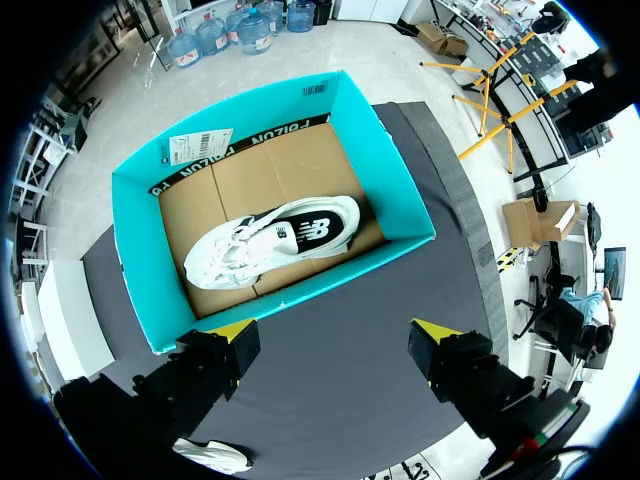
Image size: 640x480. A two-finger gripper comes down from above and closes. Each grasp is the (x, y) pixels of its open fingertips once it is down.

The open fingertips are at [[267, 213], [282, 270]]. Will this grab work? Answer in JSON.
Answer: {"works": true}

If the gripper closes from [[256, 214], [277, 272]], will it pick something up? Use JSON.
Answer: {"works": true}

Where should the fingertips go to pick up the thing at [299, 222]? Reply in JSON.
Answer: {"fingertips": [[264, 211], [284, 270]]}

